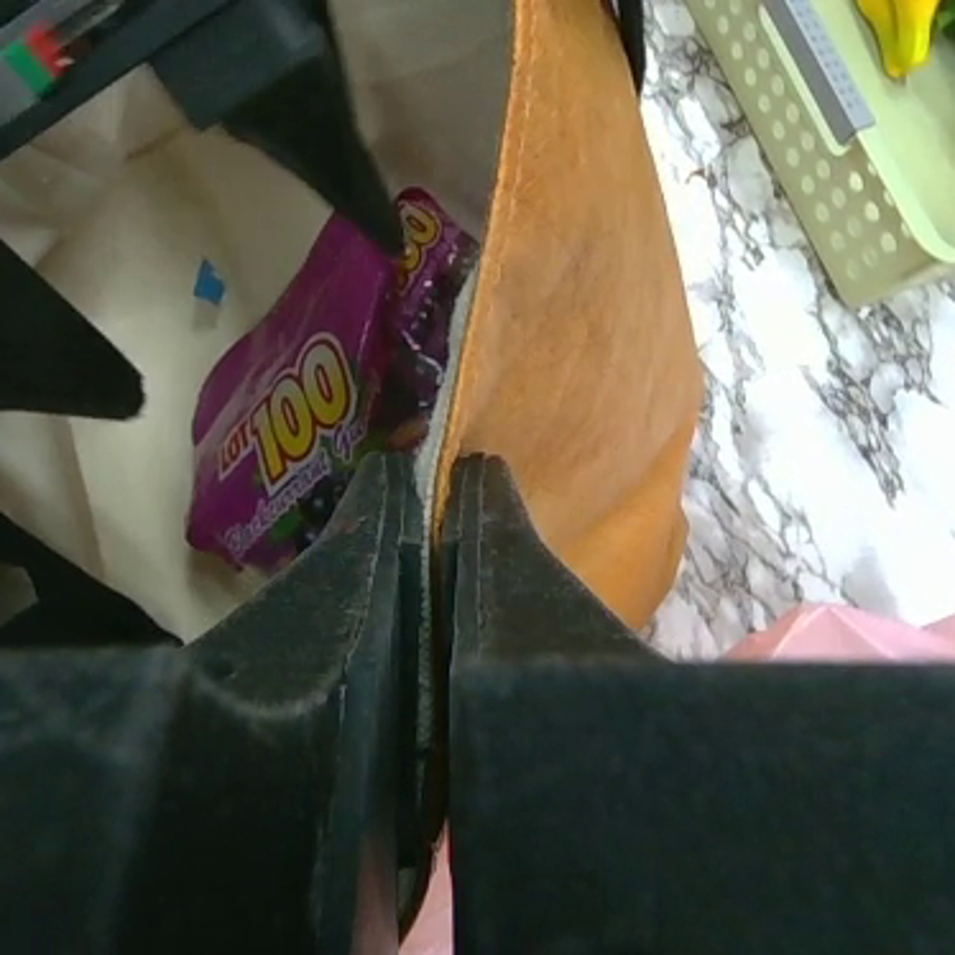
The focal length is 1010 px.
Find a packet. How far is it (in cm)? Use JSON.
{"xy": [330, 381], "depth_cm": 31.2}
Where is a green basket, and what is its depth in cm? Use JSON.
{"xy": [884, 174], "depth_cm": 39.1}
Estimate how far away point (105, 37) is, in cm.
14.1
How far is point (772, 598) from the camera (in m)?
0.418
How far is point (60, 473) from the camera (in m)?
0.383
